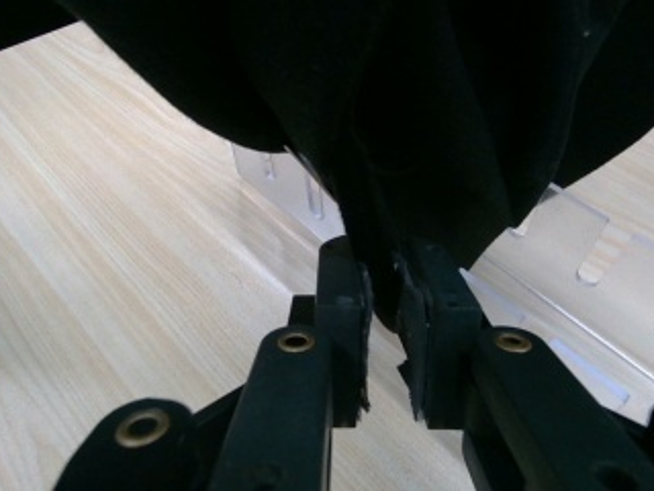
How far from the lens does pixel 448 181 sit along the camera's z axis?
9.9cm

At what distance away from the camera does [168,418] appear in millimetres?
58

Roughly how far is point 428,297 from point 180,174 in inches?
9.42

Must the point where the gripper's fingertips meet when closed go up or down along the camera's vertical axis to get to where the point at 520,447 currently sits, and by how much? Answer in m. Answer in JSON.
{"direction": "down", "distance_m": 0.019}

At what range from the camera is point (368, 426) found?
0.641ft

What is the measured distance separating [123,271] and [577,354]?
23.7 cm

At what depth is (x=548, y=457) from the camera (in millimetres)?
50

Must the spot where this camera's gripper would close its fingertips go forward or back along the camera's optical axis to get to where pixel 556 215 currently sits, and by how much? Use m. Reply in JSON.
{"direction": "forward", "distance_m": 0.082}

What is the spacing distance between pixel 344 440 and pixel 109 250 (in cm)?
16.4

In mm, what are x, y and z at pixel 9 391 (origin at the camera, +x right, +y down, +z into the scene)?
(-145, 67, 206)

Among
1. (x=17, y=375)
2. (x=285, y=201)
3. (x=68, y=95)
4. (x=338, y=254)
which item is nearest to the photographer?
(x=338, y=254)

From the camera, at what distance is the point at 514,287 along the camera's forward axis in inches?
9.20

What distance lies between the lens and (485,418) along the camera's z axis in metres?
0.073

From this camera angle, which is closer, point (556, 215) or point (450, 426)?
point (450, 426)

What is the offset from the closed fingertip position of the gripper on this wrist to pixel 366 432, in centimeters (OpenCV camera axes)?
(0.5, 7.6, 8.2)

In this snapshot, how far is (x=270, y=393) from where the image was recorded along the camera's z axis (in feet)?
0.198

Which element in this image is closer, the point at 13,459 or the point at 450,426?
the point at 450,426

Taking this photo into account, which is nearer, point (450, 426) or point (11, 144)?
point (450, 426)

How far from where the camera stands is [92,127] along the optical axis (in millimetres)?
310

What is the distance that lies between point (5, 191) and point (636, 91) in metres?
0.334

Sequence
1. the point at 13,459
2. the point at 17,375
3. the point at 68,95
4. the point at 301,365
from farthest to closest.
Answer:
the point at 68,95 > the point at 17,375 > the point at 13,459 > the point at 301,365

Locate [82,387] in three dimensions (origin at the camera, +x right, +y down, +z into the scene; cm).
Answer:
(-11.2, 6.5, 20.7)

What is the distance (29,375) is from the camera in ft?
0.689

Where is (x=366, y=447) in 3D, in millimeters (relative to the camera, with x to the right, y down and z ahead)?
(17, 87, 190)

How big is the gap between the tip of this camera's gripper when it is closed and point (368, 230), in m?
0.025

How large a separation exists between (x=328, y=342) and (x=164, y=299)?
18.2 centimetres

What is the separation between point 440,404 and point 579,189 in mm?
252
